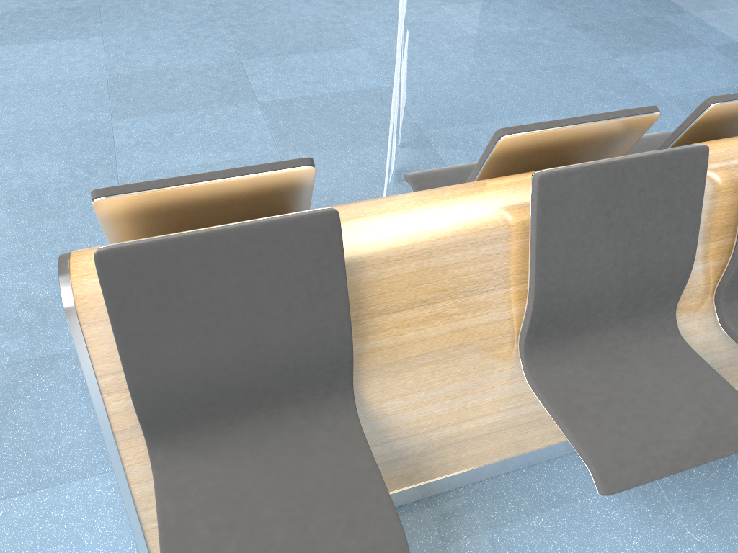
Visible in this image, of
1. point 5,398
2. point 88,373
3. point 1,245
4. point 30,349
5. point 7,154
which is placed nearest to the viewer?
point 88,373

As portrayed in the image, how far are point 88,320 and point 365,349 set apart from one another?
63 centimetres

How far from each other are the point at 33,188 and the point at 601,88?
3012mm

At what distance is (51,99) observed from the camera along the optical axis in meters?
3.30

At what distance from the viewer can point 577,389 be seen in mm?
1661

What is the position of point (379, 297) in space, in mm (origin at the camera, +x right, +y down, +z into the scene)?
(25, 49, 1525)

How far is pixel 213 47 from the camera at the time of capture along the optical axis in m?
3.81

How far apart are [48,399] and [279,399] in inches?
37.8

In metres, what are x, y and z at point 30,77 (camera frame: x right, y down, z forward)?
(-1.83, -1.08, 3.46)

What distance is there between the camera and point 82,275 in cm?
132

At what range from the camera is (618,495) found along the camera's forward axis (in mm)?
1873

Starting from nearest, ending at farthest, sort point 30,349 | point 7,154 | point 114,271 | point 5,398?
point 114,271, point 5,398, point 30,349, point 7,154

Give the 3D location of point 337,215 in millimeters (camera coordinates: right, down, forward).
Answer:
(-66, -128, 1343)

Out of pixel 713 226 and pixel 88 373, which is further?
pixel 713 226

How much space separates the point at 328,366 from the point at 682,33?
4.00 meters

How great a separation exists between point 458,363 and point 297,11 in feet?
10.9

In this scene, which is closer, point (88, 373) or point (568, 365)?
point (88, 373)

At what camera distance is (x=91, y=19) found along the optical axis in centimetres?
402

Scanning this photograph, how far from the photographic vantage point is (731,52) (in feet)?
13.4

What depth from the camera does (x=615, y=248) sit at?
1609 mm

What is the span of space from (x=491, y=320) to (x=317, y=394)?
1.61 ft

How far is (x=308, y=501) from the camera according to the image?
4.59 feet

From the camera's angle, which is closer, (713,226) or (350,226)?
(350,226)
